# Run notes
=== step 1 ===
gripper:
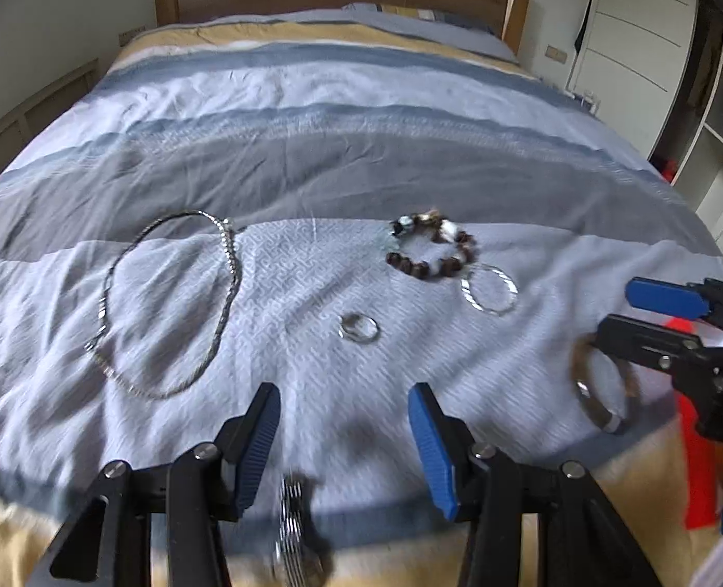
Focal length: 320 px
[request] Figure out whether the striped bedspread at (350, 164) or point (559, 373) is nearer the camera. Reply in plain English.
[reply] In the depth comparison of point (559, 373) and the striped bedspread at (350, 164), the closer one is point (559, 373).
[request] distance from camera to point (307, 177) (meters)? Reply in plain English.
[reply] The depth of point (307, 177) is 0.256m.
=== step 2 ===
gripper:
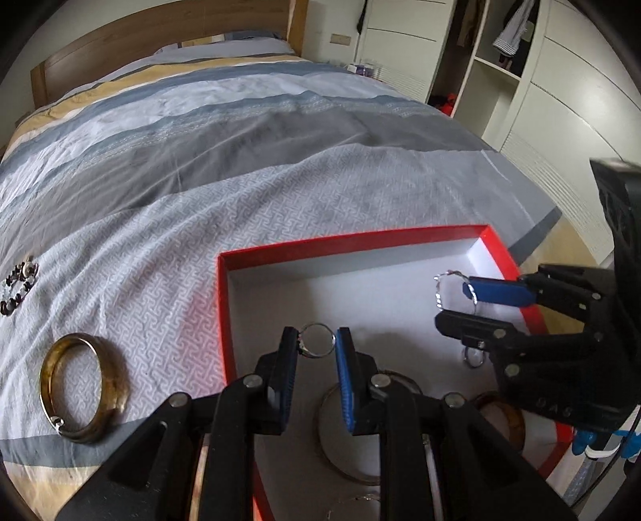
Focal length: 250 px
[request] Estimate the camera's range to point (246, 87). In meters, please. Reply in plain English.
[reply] Point (246, 87) is at a depth of 0.428m.
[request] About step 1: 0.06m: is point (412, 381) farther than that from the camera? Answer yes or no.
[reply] Yes
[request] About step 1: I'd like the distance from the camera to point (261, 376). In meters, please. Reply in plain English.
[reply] The distance between the camera and point (261, 376) comes out to 0.148m.
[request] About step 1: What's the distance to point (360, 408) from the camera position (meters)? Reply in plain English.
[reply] From the lens, point (360, 408) is about 0.145m away.
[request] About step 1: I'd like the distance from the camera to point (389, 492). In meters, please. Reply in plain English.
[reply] The estimated depth of point (389, 492) from the camera is 0.123m.
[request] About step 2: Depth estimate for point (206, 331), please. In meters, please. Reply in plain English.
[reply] Along the camera's viewing axis, point (206, 331) is 0.128m out.
